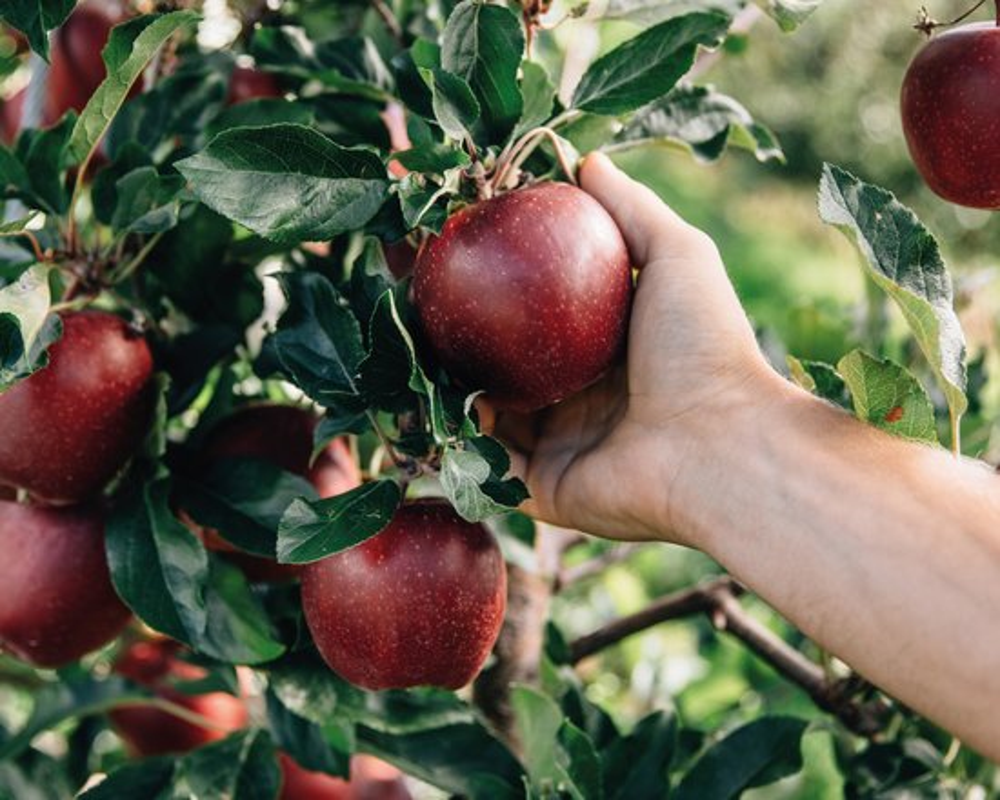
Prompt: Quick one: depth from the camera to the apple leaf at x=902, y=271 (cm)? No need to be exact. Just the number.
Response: 62

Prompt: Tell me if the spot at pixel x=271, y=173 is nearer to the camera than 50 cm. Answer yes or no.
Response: No

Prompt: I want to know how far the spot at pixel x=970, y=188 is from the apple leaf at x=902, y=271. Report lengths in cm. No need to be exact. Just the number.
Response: 5

